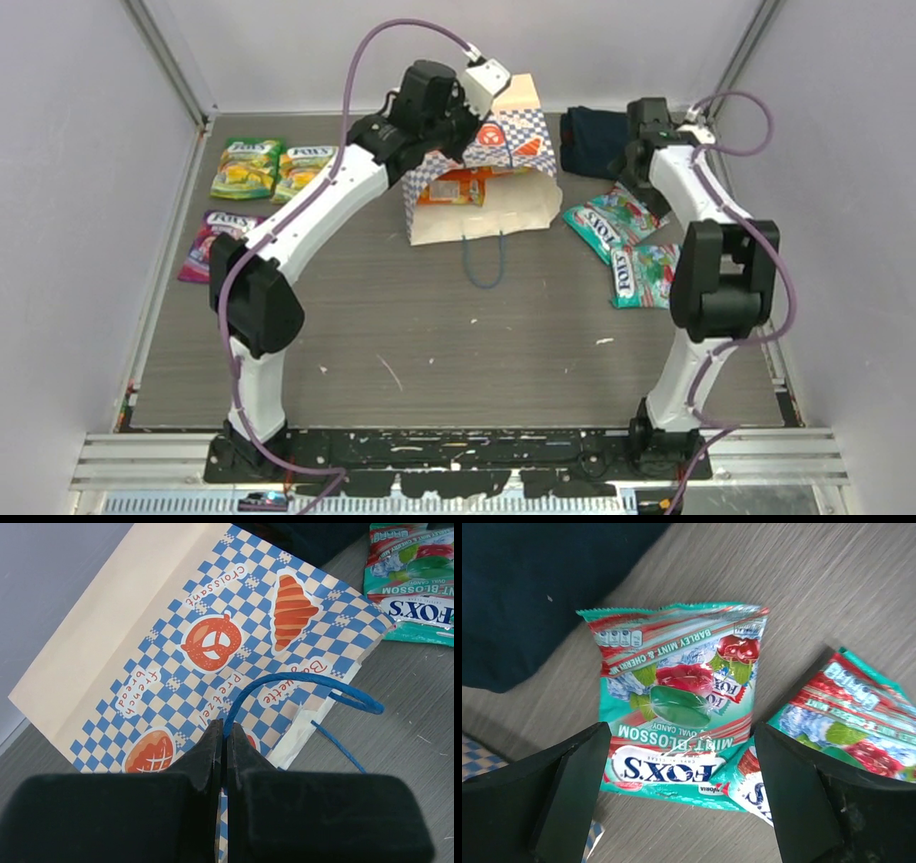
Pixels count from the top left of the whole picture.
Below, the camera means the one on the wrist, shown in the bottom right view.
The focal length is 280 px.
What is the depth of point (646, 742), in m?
0.23
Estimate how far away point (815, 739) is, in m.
0.21
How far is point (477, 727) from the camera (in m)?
0.27
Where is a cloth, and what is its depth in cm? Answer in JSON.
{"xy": [533, 586], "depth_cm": 20.0}
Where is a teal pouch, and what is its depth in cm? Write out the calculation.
Position in the image: (675, 728)
Endpoints: (657, 798), (673, 605)
Size in the image = sqrt((673 - 657)^2 + (798 - 605)^2) = 194 px
Physical size ≈ 16.1 cm
Depth = focal length * physical size / size in the image = 280 * 16.1 / 194 = 23.2 cm
